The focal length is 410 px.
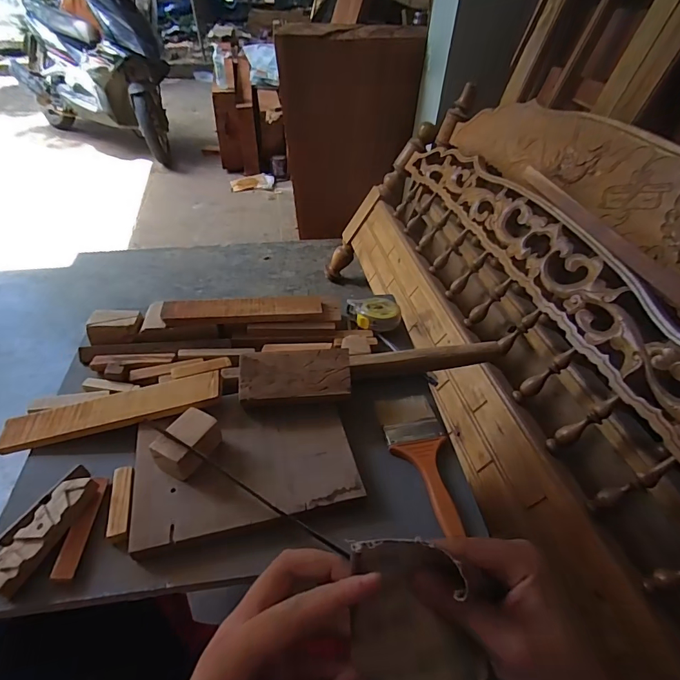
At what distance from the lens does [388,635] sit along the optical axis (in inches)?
9.34

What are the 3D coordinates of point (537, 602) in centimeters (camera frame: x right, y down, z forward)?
(11.5, 15.4, 24.1)

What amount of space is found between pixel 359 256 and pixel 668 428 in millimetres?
991

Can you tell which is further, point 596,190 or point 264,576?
point 596,190

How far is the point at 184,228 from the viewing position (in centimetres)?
226.9

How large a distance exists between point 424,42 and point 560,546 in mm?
1435

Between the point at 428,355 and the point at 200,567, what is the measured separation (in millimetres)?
336

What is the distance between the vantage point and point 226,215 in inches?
95.85

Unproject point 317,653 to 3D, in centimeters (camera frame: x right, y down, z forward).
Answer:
(-1.4, 19.2, 25.3)

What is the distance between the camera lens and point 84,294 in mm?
1440

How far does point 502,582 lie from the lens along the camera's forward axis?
0.253 metres

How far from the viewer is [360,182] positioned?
163.7cm

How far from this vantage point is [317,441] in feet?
1.477

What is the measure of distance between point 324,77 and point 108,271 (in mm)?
1045

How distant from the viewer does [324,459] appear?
1.421 feet

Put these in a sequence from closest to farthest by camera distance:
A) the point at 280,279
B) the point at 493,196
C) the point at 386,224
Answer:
the point at 493,196 → the point at 386,224 → the point at 280,279

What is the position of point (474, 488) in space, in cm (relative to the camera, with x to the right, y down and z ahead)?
(25.2, 27.8, 77.1)

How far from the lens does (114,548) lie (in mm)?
372

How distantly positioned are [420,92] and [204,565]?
1.558m

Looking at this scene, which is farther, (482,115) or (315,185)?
(315,185)

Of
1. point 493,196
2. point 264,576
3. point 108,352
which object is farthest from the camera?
point 493,196

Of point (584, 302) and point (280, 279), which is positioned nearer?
point (584, 302)

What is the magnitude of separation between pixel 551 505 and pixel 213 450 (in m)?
0.527
